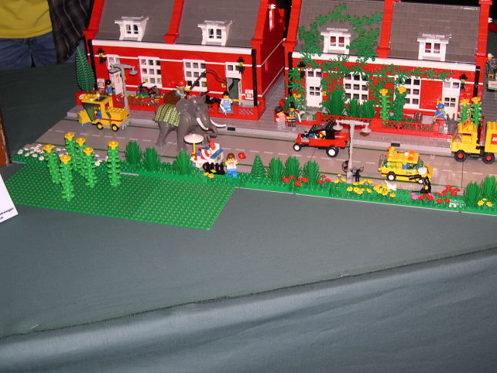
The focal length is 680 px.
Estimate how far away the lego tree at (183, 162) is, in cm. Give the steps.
Opposite edges: (183, 150), (183, 174)
True span ≈ 4.0 cm
Span in pixels = 174 − 150 = 24 px
Depth = focal length × true span / span in pixels = 680 × 4.0 / 24 = 113.3 cm
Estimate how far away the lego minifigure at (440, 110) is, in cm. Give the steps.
Opposite edges: (439, 101), (439, 120)
True span ≈ 3.5 cm
Span in pixels = 120 − 101 = 19 px
Depth = focal length × true span / span in pixels = 680 × 3.5 / 19 = 125.3 cm
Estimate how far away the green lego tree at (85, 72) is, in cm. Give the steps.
Opposite edges: (81, 47), (86, 92)
True span ≈ 9.2 cm
Span in pixels = √((86 − 81)² + (92 − 47)²) = 45 px
Depth = focal length × true span / span in pixels = 680 × 9.2 / 45 = 139.0 cm
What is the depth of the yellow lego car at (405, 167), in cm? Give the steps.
Opposite edges: (379, 160), (433, 169)
True span ≈ 8.9 cm
Span in pixels = √((433 − 379)² + (169 − 160)²) = 55 px
Depth = focal length × true span / span in pixels = 680 × 8.9 / 55 = 110.0 cm
